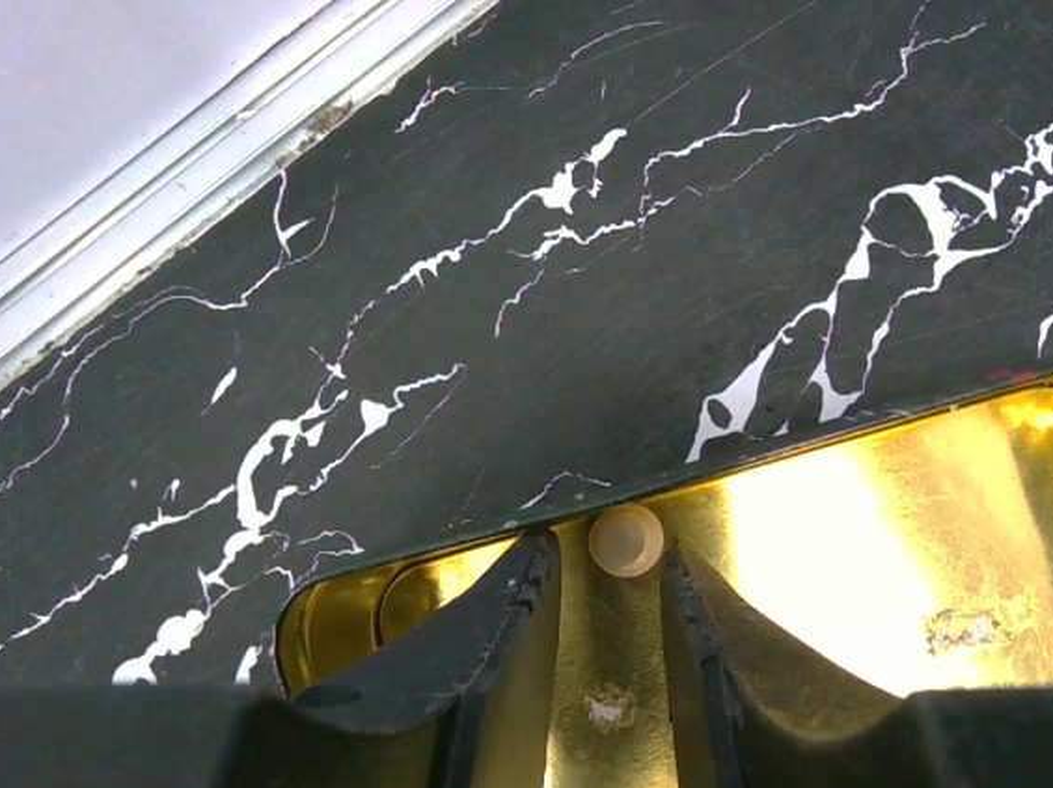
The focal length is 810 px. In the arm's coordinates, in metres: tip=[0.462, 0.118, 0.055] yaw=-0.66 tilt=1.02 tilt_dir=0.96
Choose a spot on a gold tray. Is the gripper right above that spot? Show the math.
Gold tray: at (1042, 535)
Where the gripper would land: (616, 553)
Gap right in the image ~ 0.093 m
Gap up in the image ~ 0.004 m
Image right, in the arm's axes = (cos(yaw), sin(yaw)) = (cos(-0.66), sin(-0.66)) = (0.790, -0.613)
Image up, in the arm's axes = (-sin(yaw), cos(yaw)) = (0.613, 0.790)
Move = gap right * image right + gap up * image up = 0.093 * (0.790, -0.613) + 0.004 * (0.613, 0.790) = (0.076, -0.054) m
New position = tip + move = (0.462, 0.118) + (0.076, -0.054) = (0.538, 0.064) m
Length of the move = sqrt(0.076**2 + (-0.054)**2) = 0.093 m
Lined up (within 0.02 m)? 0.093 >= 0.02, so no
